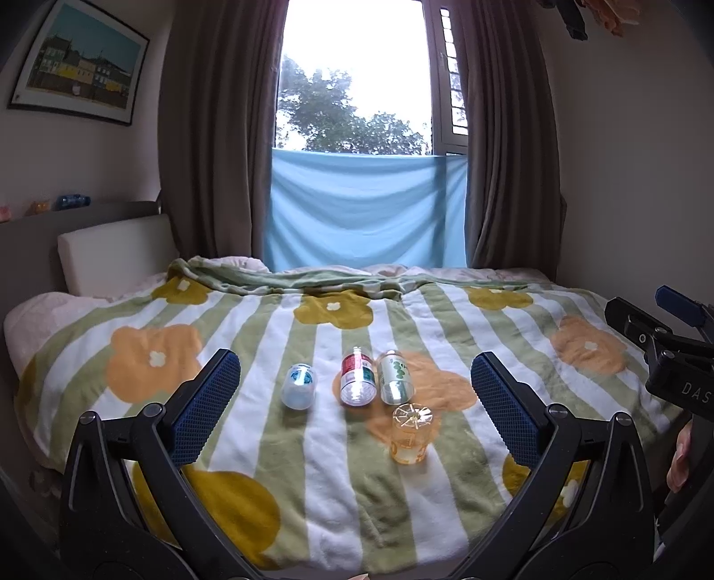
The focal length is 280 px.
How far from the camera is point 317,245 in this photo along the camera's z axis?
4.621 ft

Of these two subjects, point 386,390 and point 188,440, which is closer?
point 188,440

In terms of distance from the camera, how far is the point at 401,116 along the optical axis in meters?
1.31

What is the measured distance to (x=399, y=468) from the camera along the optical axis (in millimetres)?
321

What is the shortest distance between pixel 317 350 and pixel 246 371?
0.597 feet

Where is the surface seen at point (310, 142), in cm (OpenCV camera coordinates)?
(-24.2, -68.8, 130.8)

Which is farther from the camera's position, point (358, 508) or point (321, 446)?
point (321, 446)

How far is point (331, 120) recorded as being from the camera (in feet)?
4.21

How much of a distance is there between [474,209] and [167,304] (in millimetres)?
1369

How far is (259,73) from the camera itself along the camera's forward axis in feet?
3.20

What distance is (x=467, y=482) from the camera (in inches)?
10.98

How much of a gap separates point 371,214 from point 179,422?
138.0 cm

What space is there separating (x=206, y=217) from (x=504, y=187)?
1.46m

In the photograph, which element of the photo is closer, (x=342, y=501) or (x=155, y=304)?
(x=342, y=501)

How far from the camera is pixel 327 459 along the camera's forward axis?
33.1 centimetres

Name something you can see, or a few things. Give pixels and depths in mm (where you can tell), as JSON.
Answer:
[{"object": "white headboard cushion", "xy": [116, 251]}, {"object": "bed", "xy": [250, 446], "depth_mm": 333}, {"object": "blue cloth", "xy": [366, 209], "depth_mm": 1382}, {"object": "small amber see-through cup", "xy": [411, 432]}]

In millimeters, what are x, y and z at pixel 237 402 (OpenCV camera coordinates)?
(-220, 237, 432)

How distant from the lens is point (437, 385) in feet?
1.65
